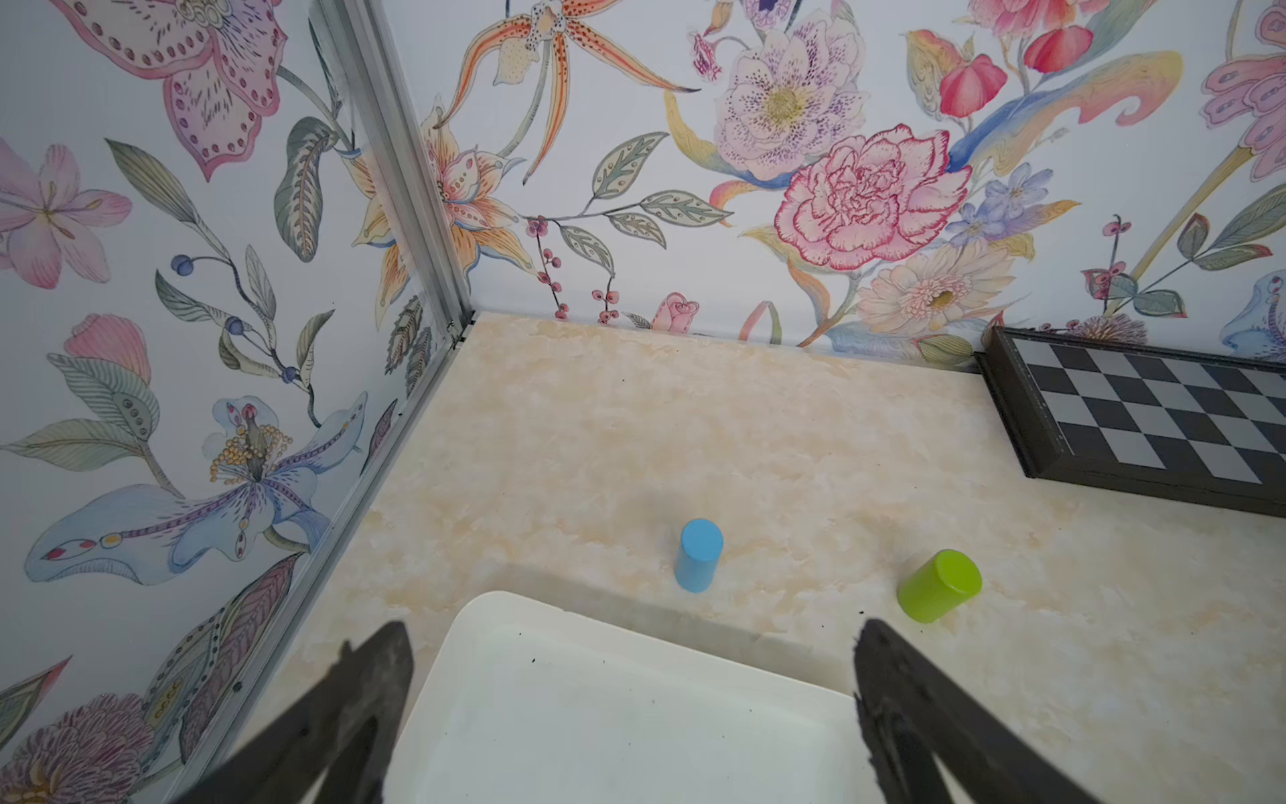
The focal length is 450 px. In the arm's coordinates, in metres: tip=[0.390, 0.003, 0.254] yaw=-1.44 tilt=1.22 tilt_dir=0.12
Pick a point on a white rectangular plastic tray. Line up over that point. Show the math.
White rectangular plastic tray: at (569, 710)
Where the gripper would land: (626, 775)
Gap right in the image ≈ -0.037 m
Gap up in the image ≈ 0.031 m
Image right, in the arm's axes = (cos(yaw), sin(yaw)) = (cos(-1.44), sin(-1.44)) = (0.130, -0.991)
Image up, in the arm's axes = (-sin(yaw), cos(yaw)) = (0.991, 0.130)
Move = gap right · image right + gap up · image up = -0.037 · (0.130, -0.991) + 0.031 · (0.991, 0.130) = (0.026, 0.041) m
Goal = tip + move = (0.390, 0.003) + (0.026, 0.041) = (0.416, 0.044) m
Length of the move = √(0.026² + 0.041²) = 0.049 m
Already lined up (within 0.02 m)? 0.049 ≥ 0.02, so no
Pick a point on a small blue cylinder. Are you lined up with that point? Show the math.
Small blue cylinder: at (703, 537)
Where the gripper would land: (626, 775)
Gap right in the image ≈ 0.051 m
Gap up in the image ≈ 0.116 m
Image right, in the arm's axes = (cos(yaw), sin(yaw)) = (cos(-1.44), sin(-1.44)) = (0.130, -0.991)
Image up, in the arm's axes = (-sin(yaw), cos(yaw)) = (0.991, 0.130)
Move = gap right · image right + gap up · image up = 0.051 · (0.130, -0.991) + 0.116 · (0.991, 0.130) = (0.122, -0.035) m
Goal = tip + move = (0.390, 0.003) + (0.122, -0.035) = (0.512, -0.032) m
Length of the move = √(0.122² + (-0.035)²) = 0.127 m
Lined up (within 0.02 m)? 0.127 ≥ 0.02, so no
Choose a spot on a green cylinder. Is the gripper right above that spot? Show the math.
Green cylinder: at (944, 581)
Where the gripper would land: (626, 775)
Gap right in the image ≈ 0.207 m
Gap up in the image ≈ 0.090 m
Image right, in the arm's axes = (cos(yaw), sin(yaw)) = (cos(-1.44), sin(-1.44)) = (0.130, -0.991)
Image up, in the arm's axes = (-sin(yaw), cos(yaw)) = (0.991, 0.130)
Move = gap right · image right + gap up · image up = 0.207 · (0.130, -0.991) + 0.090 · (0.991, 0.130) = (0.116, -0.193) m
Goal = tip + move = (0.390, 0.003) + (0.116, -0.193) = (0.506, -0.190) m
Length of the move = √(0.116² + (-0.193)²) = 0.225 m
Lined up (within 0.02 m)? 0.225 ≥ 0.02, so no
